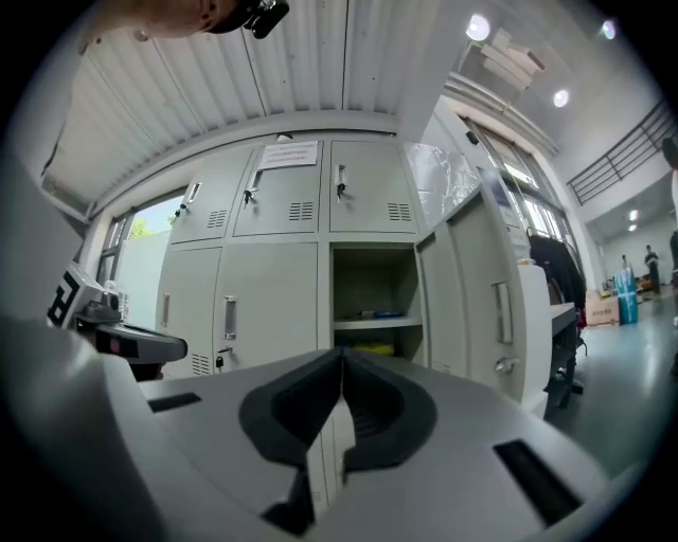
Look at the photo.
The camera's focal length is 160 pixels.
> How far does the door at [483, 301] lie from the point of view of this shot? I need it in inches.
8.1 inches, roughly.
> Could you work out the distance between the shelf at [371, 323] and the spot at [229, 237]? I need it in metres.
Around 0.472 metres, point to point.
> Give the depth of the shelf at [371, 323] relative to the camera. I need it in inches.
It's about 15.2 inches away.
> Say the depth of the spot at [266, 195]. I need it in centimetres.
Estimated at 45.5 centimetres.
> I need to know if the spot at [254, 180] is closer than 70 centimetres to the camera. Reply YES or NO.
YES
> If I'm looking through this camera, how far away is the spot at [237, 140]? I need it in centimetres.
Its depth is about 110.7 centimetres.
